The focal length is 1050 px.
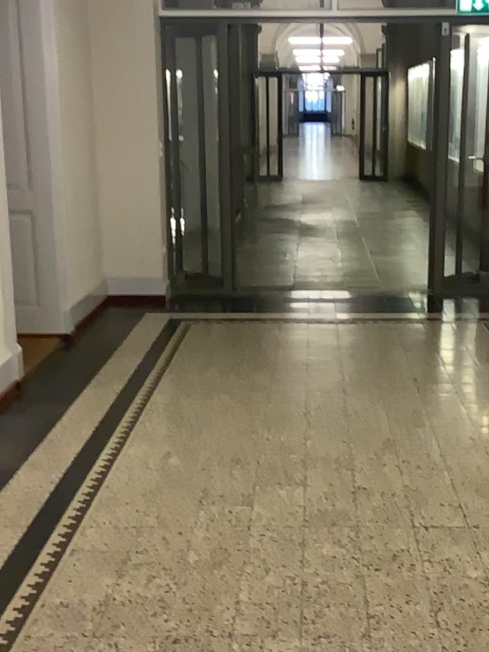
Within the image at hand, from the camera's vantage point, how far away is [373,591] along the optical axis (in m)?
3.27

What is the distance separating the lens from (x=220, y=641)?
2.99m

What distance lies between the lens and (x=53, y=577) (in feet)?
11.2

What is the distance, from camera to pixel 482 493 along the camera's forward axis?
4.04 m

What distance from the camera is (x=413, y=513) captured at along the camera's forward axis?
3.87 meters

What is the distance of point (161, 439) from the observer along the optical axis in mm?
4740

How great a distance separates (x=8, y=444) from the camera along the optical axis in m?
4.67

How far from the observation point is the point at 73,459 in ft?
14.7
